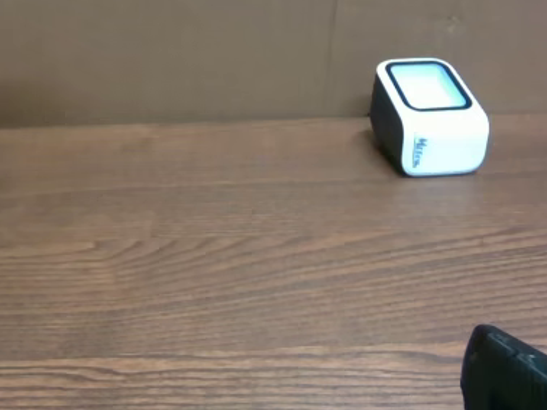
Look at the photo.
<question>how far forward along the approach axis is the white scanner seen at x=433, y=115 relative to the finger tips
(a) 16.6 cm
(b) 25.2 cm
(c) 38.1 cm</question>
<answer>c</answer>
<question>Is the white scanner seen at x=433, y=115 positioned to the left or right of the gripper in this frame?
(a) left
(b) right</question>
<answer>b</answer>
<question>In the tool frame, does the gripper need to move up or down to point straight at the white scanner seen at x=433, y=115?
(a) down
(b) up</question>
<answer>a</answer>
